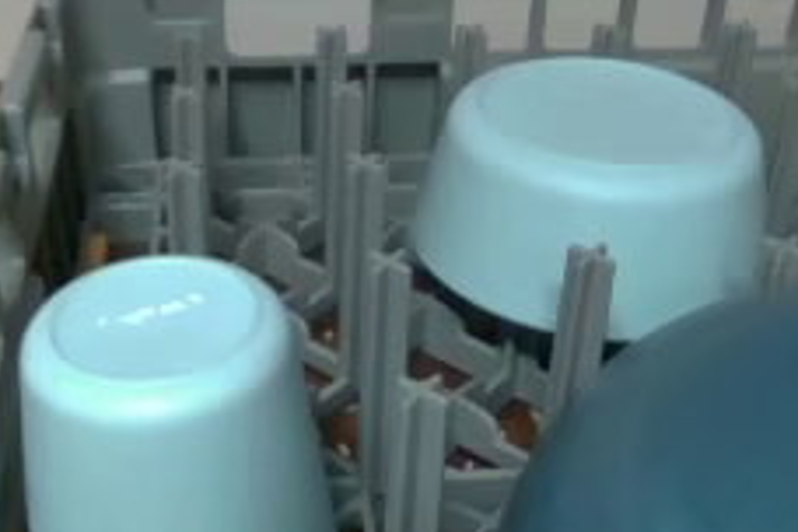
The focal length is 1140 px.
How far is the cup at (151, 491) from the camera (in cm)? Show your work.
True span ~ 6.4 cm
Edges: (25, 506), (324, 472)
Apparent span = sqrt((324 - 25)**2 + (506 - 472)**2) = 301 px
Distance from the camera = focal length * true span / apparent span = 1140 * 6.4 / 301 = 24.2 cm
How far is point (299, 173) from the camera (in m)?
0.482
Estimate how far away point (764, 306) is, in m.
0.262
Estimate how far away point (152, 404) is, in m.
0.219
